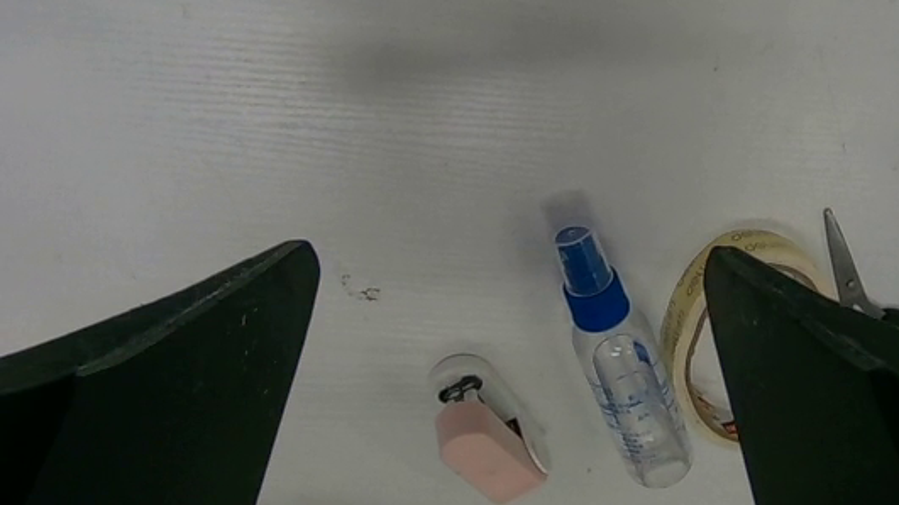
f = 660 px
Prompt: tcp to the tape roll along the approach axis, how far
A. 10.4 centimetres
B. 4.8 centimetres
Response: B

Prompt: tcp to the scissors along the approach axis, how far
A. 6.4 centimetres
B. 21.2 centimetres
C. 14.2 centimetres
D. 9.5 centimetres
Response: A

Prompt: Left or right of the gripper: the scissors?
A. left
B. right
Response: B

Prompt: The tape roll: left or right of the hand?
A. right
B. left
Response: A

